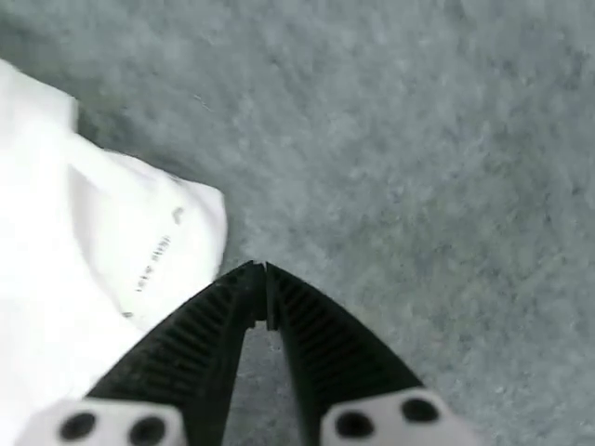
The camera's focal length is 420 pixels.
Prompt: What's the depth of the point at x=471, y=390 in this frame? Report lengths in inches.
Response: About 8.4 inches

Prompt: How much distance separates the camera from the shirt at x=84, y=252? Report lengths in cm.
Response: About 16.9 centimetres

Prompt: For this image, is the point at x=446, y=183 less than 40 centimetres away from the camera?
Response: Yes

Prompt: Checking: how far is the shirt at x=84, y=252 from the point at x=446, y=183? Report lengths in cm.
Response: About 15.2 centimetres

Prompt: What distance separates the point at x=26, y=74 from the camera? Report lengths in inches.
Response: About 5.9 inches

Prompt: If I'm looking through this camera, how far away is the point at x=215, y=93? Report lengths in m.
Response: About 0.159 metres

